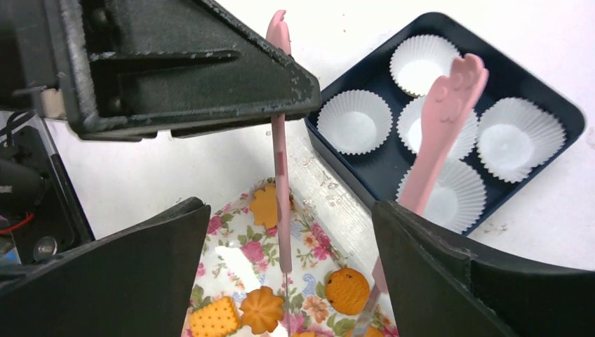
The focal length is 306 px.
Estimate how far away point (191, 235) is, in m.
0.128
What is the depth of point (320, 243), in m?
0.308
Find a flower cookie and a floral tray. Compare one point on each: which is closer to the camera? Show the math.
Flower cookie: pixel (261, 309), depth: about 28.8 cm
Floral tray: pixel (232, 252), depth: about 32.3 cm
Depths: 28.8 < 32.3
Closer: flower cookie
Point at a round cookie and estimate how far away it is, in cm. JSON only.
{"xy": [347, 291], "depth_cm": 27.8}
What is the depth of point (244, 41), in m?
0.114
